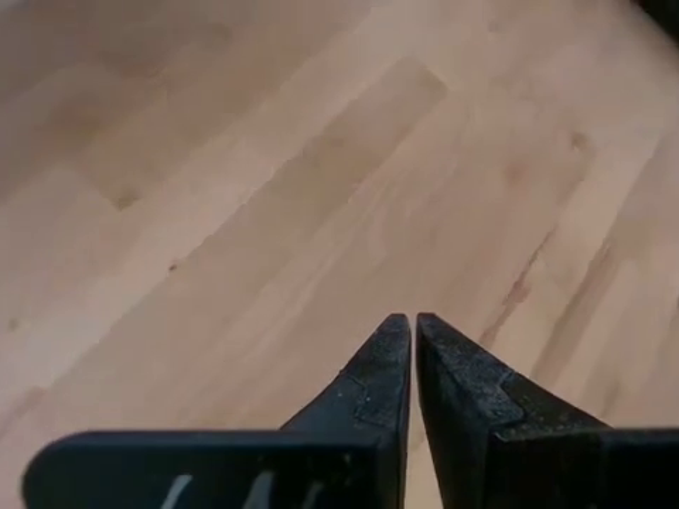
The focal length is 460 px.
nearest to cam (pixel (x=439, y=157)|pixel (x=648, y=20)) - Pixel (x=439, y=157)
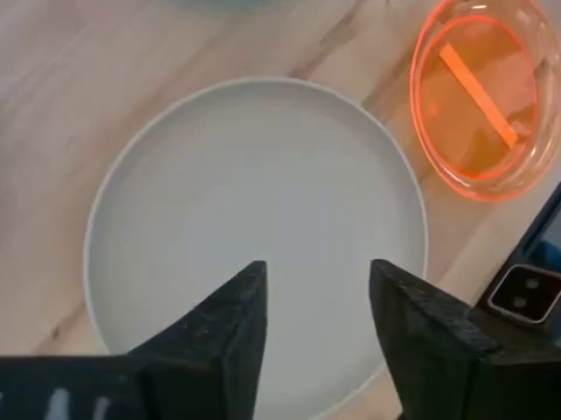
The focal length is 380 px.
nearest to cam (pixel (x=305, y=397)|pixel (x=191, y=148)) - Pixel (x=191, y=148)
